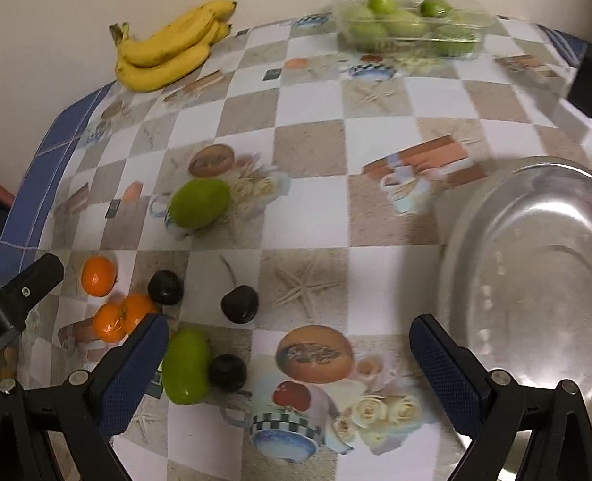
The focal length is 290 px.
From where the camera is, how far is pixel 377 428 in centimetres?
15.0

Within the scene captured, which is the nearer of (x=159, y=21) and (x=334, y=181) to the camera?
(x=334, y=181)

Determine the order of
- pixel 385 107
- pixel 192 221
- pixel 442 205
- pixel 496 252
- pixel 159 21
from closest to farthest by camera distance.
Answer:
pixel 496 252 < pixel 442 205 < pixel 192 221 < pixel 385 107 < pixel 159 21

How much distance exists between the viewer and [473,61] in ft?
0.787

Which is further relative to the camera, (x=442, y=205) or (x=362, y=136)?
(x=362, y=136)

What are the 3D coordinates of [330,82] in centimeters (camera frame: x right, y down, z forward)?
(3.7, -16.3, 26.7)

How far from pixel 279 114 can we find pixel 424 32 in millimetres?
187

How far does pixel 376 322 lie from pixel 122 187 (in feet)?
0.993

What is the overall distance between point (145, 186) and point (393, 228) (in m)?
0.252

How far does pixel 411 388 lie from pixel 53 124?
851 mm

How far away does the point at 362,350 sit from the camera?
0.570ft

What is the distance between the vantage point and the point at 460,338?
0.492 feet

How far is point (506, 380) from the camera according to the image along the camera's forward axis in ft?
0.198

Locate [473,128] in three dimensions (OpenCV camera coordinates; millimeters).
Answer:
(161, -99, 211)

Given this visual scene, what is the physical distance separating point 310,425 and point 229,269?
129mm

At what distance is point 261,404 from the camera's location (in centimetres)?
17.3

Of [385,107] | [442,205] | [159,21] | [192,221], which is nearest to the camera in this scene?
[442,205]

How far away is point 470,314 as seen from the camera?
16.1 cm

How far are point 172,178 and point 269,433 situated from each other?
248 mm

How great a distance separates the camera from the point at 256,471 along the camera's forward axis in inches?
6.04

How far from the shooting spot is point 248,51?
0.338 metres

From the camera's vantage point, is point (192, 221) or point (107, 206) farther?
point (107, 206)

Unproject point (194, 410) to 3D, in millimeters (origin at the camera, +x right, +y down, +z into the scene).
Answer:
(-74, 127, 180)
